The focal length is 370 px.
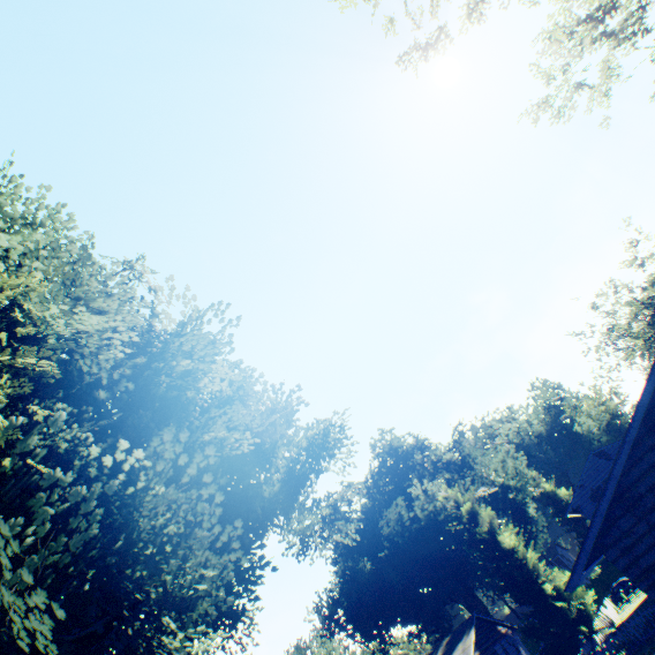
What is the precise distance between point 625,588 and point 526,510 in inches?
432

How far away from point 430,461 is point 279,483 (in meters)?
28.0

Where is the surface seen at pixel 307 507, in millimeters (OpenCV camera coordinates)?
(-1832, 15406, 30924)

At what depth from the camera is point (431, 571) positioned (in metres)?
38.8

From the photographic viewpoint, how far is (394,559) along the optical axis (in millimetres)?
39594

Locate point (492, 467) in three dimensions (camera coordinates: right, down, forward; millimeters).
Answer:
(19773, 17032, 45125)

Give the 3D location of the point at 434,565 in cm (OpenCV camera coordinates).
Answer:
(1070, 2432, 3750)

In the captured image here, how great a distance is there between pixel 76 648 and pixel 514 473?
43.8 metres

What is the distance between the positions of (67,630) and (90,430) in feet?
53.5

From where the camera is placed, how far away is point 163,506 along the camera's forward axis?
15.8 meters

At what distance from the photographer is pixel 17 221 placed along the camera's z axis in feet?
65.9

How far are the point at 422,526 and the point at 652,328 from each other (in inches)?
1371

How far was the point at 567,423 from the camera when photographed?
80.9m

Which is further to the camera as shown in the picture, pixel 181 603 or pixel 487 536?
pixel 487 536

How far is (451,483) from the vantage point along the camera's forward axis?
4651 cm

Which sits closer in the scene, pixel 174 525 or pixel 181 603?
pixel 181 603

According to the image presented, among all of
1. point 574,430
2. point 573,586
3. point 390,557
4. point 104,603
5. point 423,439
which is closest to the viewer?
point 573,586

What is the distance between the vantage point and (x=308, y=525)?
31.7m

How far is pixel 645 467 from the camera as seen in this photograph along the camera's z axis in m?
10.1

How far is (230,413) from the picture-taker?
22253mm

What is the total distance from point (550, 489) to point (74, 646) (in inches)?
2760

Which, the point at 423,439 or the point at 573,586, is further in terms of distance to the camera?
the point at 423,439

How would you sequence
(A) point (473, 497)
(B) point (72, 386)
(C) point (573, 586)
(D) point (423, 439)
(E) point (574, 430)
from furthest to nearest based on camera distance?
(E) point (574, 430) → (D) point (423, 439) → (A) point (473, 497) → (B) point (72, 386) → (C) point (573, 586)
